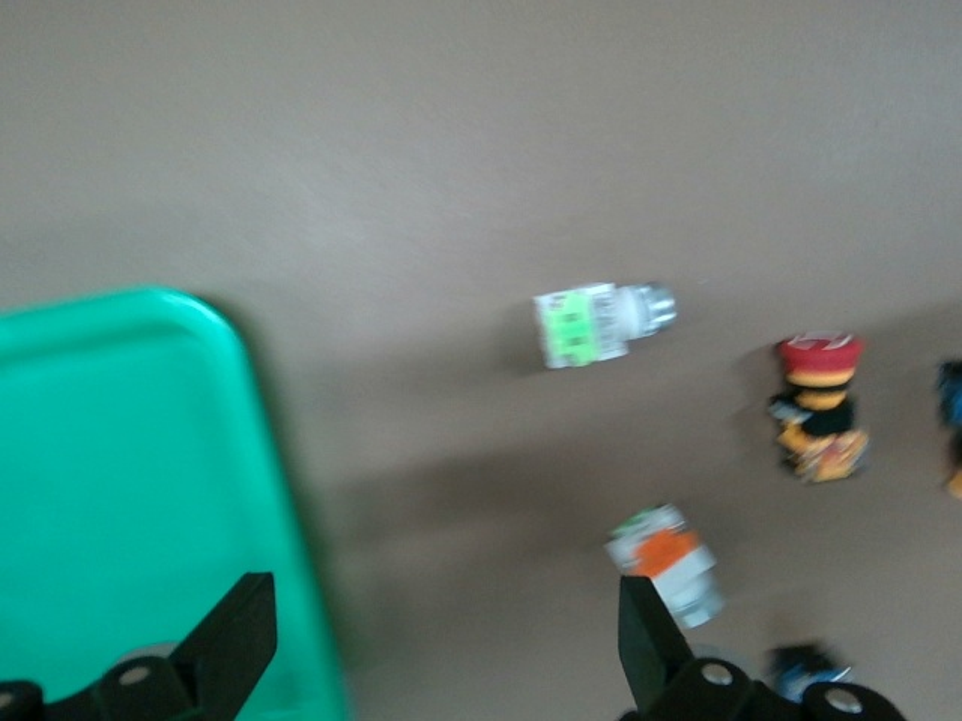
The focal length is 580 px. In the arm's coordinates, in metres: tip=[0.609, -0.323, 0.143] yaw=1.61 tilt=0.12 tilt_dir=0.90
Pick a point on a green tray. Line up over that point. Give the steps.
Green tray: at (145, 488)
Going straight down, the gripper lands at: (440, 437)
Offset right in the picture: about -0.152 m
Offset up in the picture: about -0.019 m
Picture right, in the arm's axes = (cos(yaw), sin(yaw)) = (cos(1.61), sin(1.61)) = (-0.039, 0.999)
Picture up, in the arm's axes = (-sin(yaw), cos(yaw)) = (-0.999, -0.039)
Move = offset right * picture right + offset up * picture up = -0.152 * (-0.039, 0.999) + (-0.019) * (-0.999, -0.039) = (0.025, -0.151) m
Target = tip + move = (0.609, -0.323) + (0.025, -0.151) = (0.634, -0.474) m
Distance to move = sqrt(0.025^2 + (-0.151)^2) = 0.153 m
Lined up already (within 0.02 m)? 0.153 >= 0.02, so no
